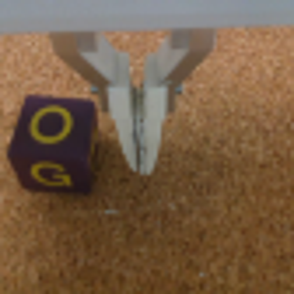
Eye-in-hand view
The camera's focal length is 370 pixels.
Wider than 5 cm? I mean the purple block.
No.
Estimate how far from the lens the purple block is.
17.2 cm.
